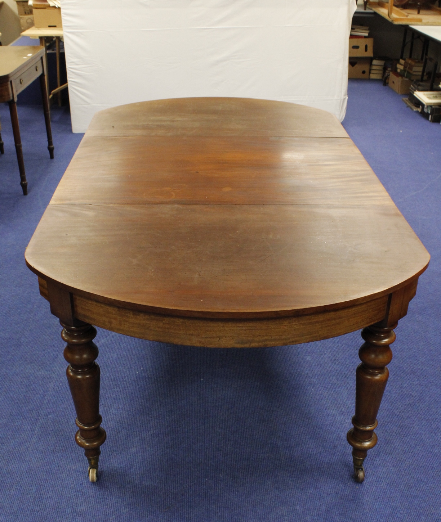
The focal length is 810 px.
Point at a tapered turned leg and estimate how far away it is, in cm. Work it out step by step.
Location: (369, 391)
Edge pixels: (356, 481), (380, 327)
Apparent size = sqrt((380 - 356)**2 + (481 - 327)**2) = 156 px
Actual size ~ 54.3 cm
Distance = focal length * actual size / apparent size = 810 * 54.3 / 156 = 281.9 cm
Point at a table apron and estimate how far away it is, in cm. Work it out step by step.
Location: (230, 326)
Edge pixels: (76, 315), (381, 318)
Apparent size = sqrt((381 - 76)**2 + (318 - 315)**2) = 305 px
Actual size ~ 95.7 cm
Distance = focal length * actual size / apparent size = 810 * 95.7 / 305 = 254.2 cm
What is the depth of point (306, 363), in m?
3.605
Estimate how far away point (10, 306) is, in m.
3.967
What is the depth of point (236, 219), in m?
2.877
